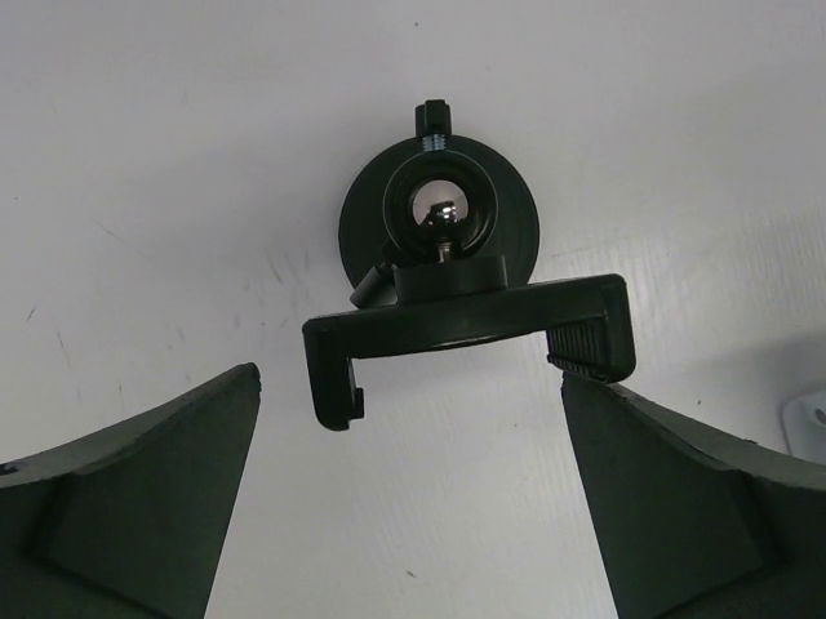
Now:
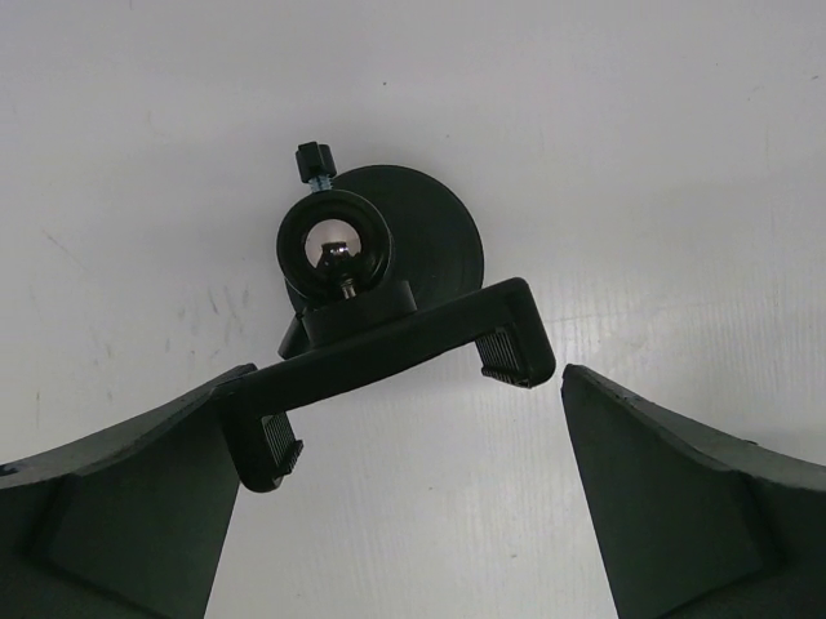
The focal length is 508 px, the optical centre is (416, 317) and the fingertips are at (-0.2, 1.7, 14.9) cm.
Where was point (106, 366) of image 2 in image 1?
[180, 350]
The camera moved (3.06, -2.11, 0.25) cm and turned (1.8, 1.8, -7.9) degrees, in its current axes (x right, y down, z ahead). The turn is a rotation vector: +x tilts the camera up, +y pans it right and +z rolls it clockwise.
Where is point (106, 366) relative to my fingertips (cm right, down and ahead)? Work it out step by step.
Same point in image 1: (180, 350)
Lens distortion: small
Without the rotation = (180, 350) rotated by (-1.8, -1.8, 7.9) degrees = (157, 332)
Parallax in x = 157 - 106 = 51 px
Pixels from centre = 157 - 416 = -259 px
Depth = (focal length * move right - pixels from centre * move ahead) / parallax = (508 * 3.06 - (-259) * 0.25) / 51 = (1554.48 - (-64.75)) / 51 = 1619.23 / 51 = 31.7 cm
Right of the camera ≈ -19.6 cm
Down from the camera ≈ 3.1 cm
Offset = (right, down, depth) - fingertips = (-19.6, 3.1, 31.7) - (-0.2, 1.7, 14.9) = (-19.4, 1.4, 16.8) cm
Between the fingers? no
